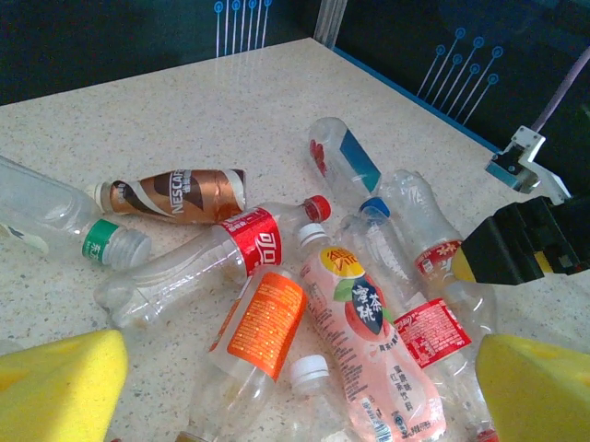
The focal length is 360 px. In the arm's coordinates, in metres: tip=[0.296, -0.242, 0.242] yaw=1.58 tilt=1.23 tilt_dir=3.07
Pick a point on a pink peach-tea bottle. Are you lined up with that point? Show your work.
Pink peach-tea bottle: at (369, 340)
Where the gripper would land, going straight down: below the picture
Gap right in the picture ≈ 0.094 m
Gap up in the picture ≈ 0.087 m
Picture right, in the arm's axes = (cos(yaw), sin(yaw)) = (cos(1.58), sin(1.58)) = (-0.009, 1.000)
Picture up, in the arm's axes = (-sin(yaw), cos(yaw)) = (-1.000, -0.009)
Move = gap right * picture right + gap up * picture up = 0.094 * (-0.009, 1.000) + 0.087 * (-1.000, -0.009) = (-0.088, 0.093) m
New position = tip + move = (0.296, -0.242) + (-0.088, 0.093) = (0.208, -0.149) m
Distance to move = sqrt((-0.088)^2 + 0.093^2) = 0.128 m
Lined up (within 0.02 m)? 0.128 >= 0.02, so no
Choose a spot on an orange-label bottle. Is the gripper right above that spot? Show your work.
Orange-label bottle: at (263, 327)
Where the gripper would land, going straight down: below the picture
Gap right in the picture ≈ 0.008 m
Gap up in the picture ≈ 0.088 m
Picture right, in the arm's axes = (cos(yaw), sin(yaw)) = (cos(1.58), sin(1.58)) = (-0.009, 1.000)
Picture up, in the arm's axes = (-sin(yaw), cos(yaw)) = (-1.000, -0.009)
Move = gap right * picture right + gap up * picture up = 0.008 * (-0.009, 1.000) + 0.088 * (-1.000, -0.009) = (-0.088, 0.007) m
New position = tip + move = (0.296, -0.242) + (-0.088, 0.007) = (0.208, -0.235) m
Distance to move = sqrt((-0.088)^2 + 0.007^2) = 0.088 m
Lined up (within 0.02 m)? 0.088 >= 0.02, so no
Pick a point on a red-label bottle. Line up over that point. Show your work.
Red-label bottle: at (249, 240)
Where the gripper would land, going straight down: below the picture
Gap right in the picture ≈ -0.011 m
Gap up in the picture ≈ 0.168 m
Picture right, in the arm's axes = (cos(yaw), sin(yaw)) = (cos(1.58), sin(1.58)) = (-0.009, 1.000)
Picture up, in the arm's axes = (-sin(yaw), cos(yaw)) = (-1.000, -0.009)
Move = gap right * picture right + gap up * picture up = -0.011 * (-0.009, 1.000) + 0.168 * (-1.000, -0.009) = (-0.168, -0.013) m
New position = tip + move = (0.296, -0.242) + (-0.168, -0.013) = (0.128, -0.255) m
Distance to move = sqrt((-0.168)^2 + (-0.013)^2) = 0.169 m
Lined up before the move (within 0.02 m)? 0.169 >= 0.02, so no
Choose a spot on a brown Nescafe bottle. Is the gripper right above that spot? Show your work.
Brown Nescafe bottle: at (175, 193)
Where the gripper would land, going straight down: below the picture
Gap right in the picture ≈ -0.089 m
Gap up in the picture ≈ 0.222 m
Picture right, in the arm's axes = (cos(yaw), sin(yaw)) = (cos(1.58), sin(1.58)) = (-0.009, 1.000)
Picture up, in the arm's axes = (-sin(yaw), cos(yaw)) = (-1.000, -0.009)
Move = gap right * picture right + gap up * picture up = -0.089 * (-0.009, 1.000) + 0.222 * (-1.000, -0.009) = (-0.221, -0.091) m
New position = tip + move = (0.296, -0.242) + (-0.221, -0.091) = (0.075, -0.333) m
Distance to move = sqrt((-0.221)^2 + (-0.091)^2) = 0.239 m
Lined up (within 0.02 m)? 0.239 >= 0.02, so no
